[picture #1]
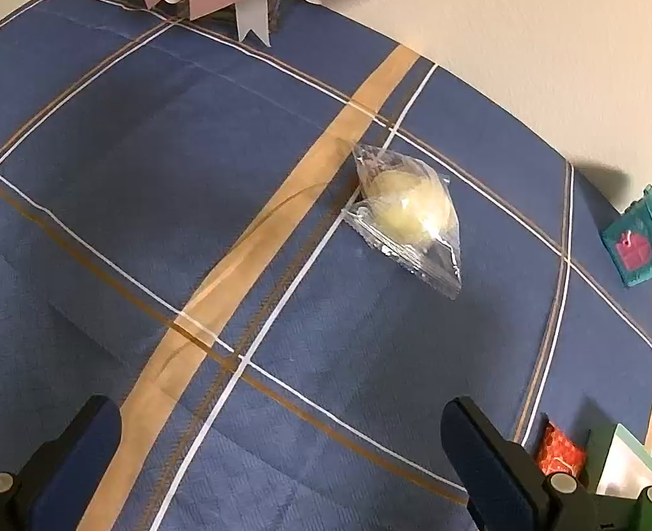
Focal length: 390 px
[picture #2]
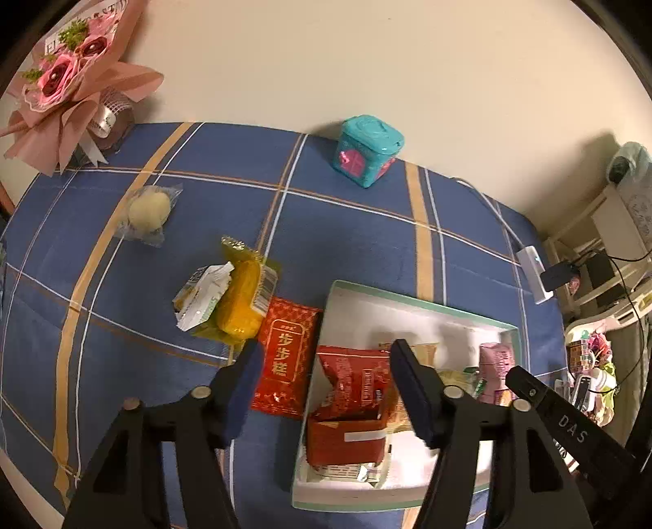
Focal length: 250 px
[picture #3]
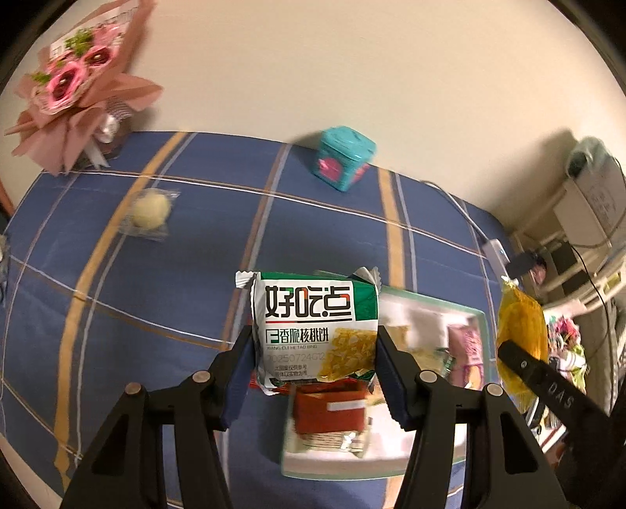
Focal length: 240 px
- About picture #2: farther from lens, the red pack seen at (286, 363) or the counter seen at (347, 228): counter
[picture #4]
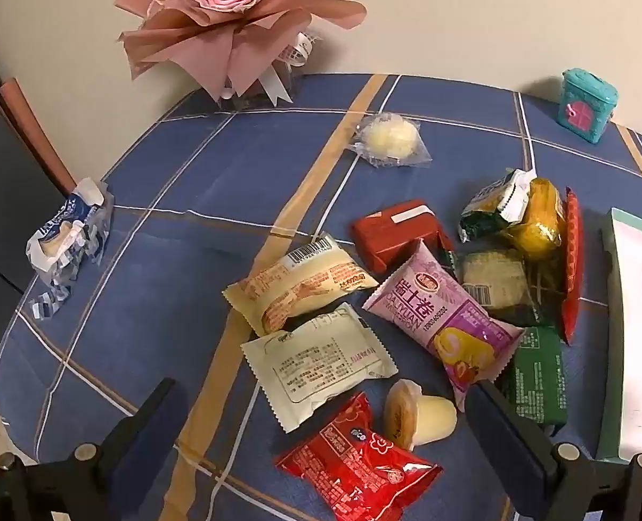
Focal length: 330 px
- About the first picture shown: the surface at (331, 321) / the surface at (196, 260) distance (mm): 88
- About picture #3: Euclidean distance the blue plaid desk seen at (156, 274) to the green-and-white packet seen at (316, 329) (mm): 250
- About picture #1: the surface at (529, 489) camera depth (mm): 67
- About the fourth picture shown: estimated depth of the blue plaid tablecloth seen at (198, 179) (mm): 393
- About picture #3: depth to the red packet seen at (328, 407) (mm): 198
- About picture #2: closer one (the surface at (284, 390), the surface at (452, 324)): surface at (284, 390)
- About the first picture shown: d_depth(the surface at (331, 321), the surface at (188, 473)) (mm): 58
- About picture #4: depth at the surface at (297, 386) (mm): 188
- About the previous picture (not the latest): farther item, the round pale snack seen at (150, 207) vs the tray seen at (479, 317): tray
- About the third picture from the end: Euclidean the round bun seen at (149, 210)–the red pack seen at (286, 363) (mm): 229
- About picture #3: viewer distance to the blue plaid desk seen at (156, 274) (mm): 257
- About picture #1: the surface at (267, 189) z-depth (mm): 257
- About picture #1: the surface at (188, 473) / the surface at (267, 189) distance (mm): 181
